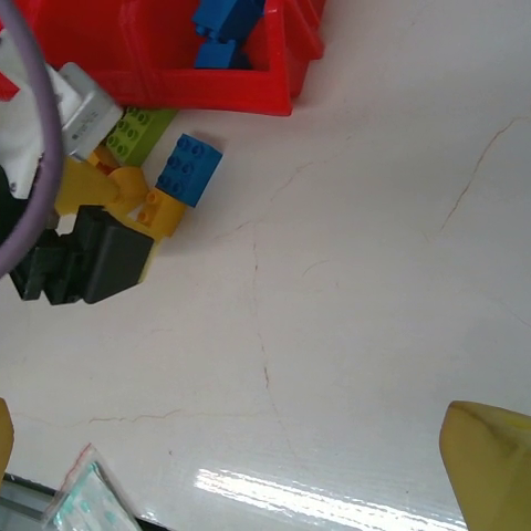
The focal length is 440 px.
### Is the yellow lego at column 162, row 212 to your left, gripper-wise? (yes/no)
yes

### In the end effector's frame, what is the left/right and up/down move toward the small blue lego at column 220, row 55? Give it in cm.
left 0.4 cm, up 6.7 cm

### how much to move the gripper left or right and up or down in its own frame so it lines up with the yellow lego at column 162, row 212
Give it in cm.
left 4.9 cm, down 4.3 cm

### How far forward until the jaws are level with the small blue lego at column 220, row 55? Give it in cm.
about 28.2 cm

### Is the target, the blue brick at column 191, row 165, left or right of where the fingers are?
left

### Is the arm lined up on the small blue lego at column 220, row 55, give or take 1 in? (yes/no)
no

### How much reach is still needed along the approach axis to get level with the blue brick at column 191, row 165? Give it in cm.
about 26.2 cm

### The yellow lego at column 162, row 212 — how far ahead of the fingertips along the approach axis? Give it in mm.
about 252 mm

